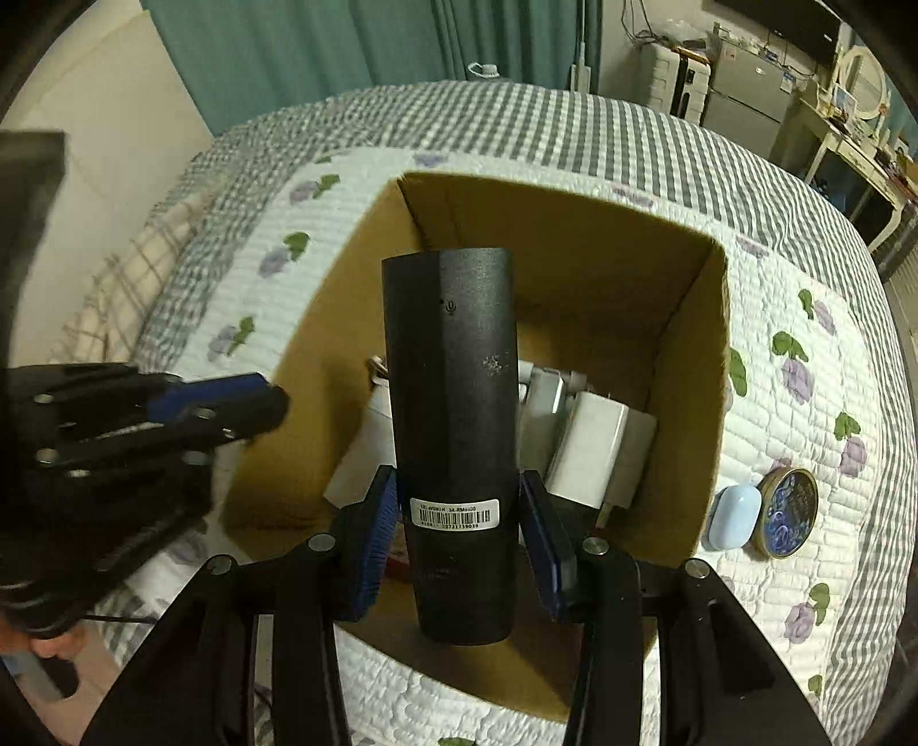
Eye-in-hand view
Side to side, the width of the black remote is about 37 mm.
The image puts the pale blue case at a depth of 174 mm.
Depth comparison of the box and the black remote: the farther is the box.
